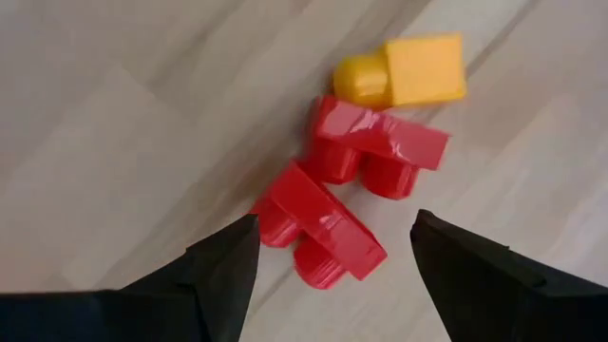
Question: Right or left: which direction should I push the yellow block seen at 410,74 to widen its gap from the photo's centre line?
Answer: right

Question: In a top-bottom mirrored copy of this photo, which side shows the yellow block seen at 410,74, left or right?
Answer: right

